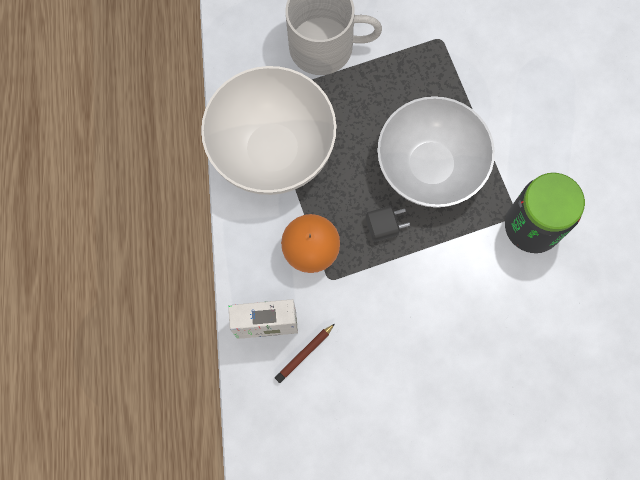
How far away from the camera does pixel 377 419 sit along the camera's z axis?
1.03 meters

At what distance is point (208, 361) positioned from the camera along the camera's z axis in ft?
5.99

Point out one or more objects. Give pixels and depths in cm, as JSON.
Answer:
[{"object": "pen", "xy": [303, 354], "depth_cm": 103.7}, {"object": "bowl", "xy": [436, 151], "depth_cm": 110.6}]

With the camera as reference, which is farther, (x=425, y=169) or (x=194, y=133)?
(x=194, y=133)

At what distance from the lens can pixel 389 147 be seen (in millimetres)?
1090

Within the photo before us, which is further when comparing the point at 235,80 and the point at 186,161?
the point at 186,161

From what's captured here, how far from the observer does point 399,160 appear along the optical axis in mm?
1100

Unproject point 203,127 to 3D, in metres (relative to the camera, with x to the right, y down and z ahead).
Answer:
(-0.143, -0.138, 1.046)

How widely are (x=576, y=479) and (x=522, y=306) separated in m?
0.21

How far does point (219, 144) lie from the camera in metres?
1.09

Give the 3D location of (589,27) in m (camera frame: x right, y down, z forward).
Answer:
(0.365, -0.288, 1.153)

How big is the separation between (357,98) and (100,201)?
96.3cm

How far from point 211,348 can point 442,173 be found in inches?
35.08

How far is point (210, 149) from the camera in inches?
41.73

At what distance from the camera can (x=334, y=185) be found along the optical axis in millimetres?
1101

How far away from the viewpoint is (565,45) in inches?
45.14

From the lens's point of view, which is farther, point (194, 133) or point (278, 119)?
point (194, 133)

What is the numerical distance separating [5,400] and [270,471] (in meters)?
1.01
